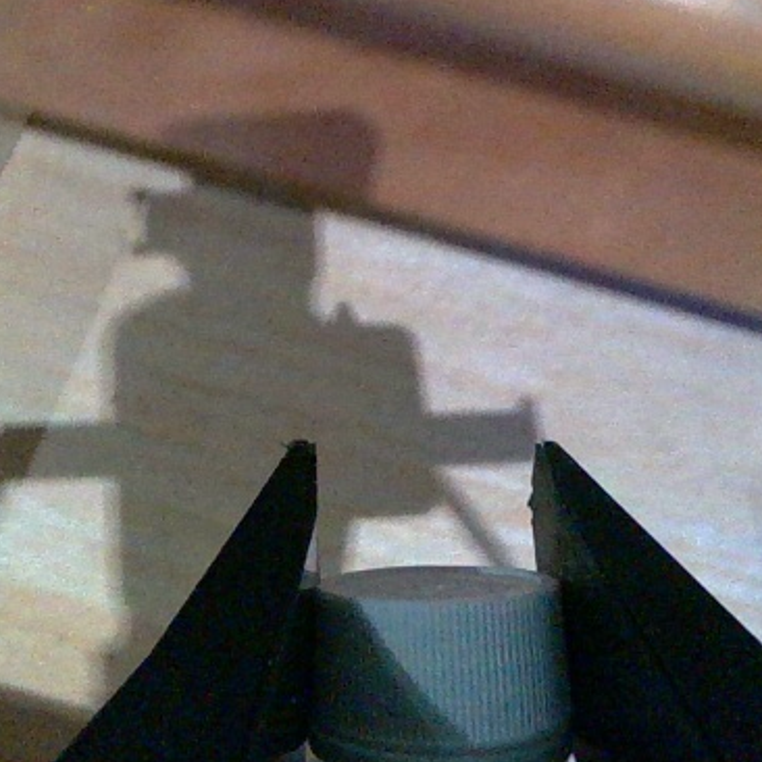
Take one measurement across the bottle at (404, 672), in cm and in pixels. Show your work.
Real size ≈ 2.4 cm
Opposite edges: (313, 672), (565, 672)
Size in the image = 565 − 313 = 252 px
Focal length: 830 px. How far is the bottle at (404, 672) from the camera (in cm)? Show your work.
Distance from the camera = focal length × real size ÷ size in the image = 830 × 2.4 ÷ 252 = 7.9 cm
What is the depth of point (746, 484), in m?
0.30
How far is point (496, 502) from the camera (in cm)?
29.0
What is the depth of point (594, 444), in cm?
30.4
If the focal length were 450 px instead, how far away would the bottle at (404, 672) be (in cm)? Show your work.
Distance from the camera = focal length × real size ÷ size in the image = 450 × 2.4 ÷ 252 = 4.3 cm
